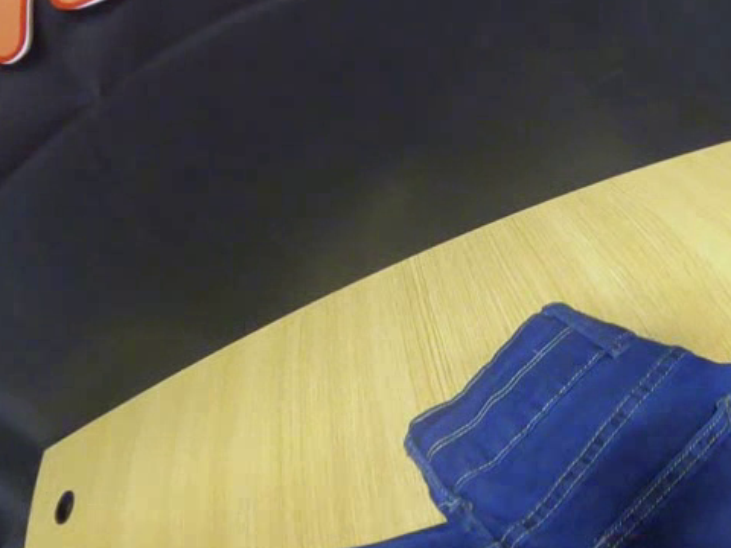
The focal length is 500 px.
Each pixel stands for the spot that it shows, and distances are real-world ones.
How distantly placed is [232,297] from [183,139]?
20.2 centimetres

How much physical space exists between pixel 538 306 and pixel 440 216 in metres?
0.171

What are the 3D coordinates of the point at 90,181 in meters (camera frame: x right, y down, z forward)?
(-0.271, -0.113, 0.418)

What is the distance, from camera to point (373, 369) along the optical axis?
39.0 centimetres

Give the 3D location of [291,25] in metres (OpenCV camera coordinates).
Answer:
(-0.071, -0.227, 0.345)

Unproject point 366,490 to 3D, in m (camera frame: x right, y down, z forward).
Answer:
(-0.005, 0.158, 0.291)

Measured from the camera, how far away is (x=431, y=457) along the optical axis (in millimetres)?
277

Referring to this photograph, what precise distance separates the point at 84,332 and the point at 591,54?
62.2cm

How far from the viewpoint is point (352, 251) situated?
50.6cm

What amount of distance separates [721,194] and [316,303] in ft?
1.403

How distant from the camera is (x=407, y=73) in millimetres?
385

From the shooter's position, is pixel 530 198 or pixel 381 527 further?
pixel 530 198

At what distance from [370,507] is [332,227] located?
30.4 centimetres

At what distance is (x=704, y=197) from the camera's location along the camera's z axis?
14.66 inches

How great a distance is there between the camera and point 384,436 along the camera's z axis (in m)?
0.324

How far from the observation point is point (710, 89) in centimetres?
38.7

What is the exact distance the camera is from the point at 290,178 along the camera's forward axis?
1.478 feet

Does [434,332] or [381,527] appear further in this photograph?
[434,332]

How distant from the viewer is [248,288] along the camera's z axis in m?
0.520

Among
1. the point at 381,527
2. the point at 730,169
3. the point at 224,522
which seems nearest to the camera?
the point at 381,527

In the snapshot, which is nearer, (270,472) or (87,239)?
(270,472)

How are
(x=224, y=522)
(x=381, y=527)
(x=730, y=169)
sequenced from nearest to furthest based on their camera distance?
1. (x=381, y=527)
2. (x=224, y=522)
3. (x=730, y=169)

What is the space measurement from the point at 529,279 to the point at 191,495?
1.196 feet
